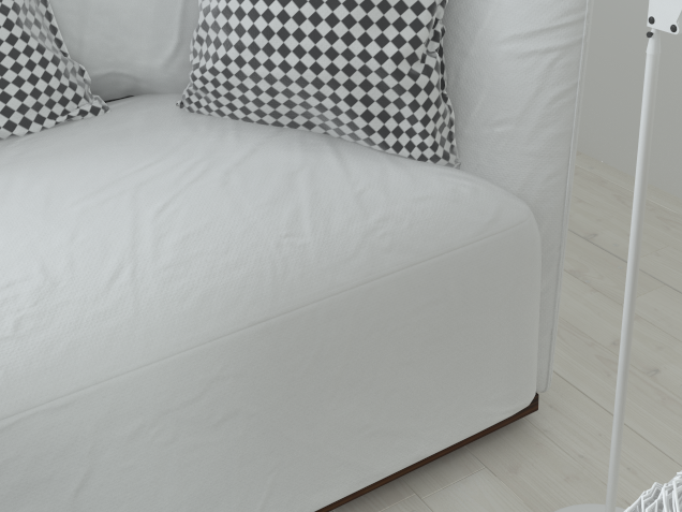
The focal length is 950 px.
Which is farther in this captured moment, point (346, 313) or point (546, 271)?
point (546, 271)

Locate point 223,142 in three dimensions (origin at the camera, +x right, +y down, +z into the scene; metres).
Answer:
(-0.16, -0.15, 1.25)

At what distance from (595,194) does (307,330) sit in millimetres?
1133

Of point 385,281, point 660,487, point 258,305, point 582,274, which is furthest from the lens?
point 582,274

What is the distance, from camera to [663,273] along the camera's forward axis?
5.76ft

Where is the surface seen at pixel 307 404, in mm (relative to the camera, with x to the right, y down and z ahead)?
(-40, 174, 1130)

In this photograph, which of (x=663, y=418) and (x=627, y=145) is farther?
(x=627, y=145)

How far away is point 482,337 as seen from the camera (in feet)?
4.08

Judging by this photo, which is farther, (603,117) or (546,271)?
(603,117)

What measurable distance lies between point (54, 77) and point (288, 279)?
489 mm

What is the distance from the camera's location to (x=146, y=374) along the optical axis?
1.00 metres

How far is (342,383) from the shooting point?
45.1 inches

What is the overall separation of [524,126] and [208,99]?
434 mm

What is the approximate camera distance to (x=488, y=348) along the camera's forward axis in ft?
4.13

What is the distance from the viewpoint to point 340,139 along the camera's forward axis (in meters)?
1.29

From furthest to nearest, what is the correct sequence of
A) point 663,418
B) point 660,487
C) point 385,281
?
point 663,418 → point 385,281 → point 660,487

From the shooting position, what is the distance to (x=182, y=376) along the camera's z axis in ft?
3.35

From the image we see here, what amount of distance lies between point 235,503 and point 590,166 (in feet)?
4.33

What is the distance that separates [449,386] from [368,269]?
23cm

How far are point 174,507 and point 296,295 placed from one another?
0.28 m

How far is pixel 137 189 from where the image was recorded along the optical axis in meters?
1.13

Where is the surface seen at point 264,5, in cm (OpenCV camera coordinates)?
(-10, -32, 119)

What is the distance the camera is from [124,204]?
1.11 metres
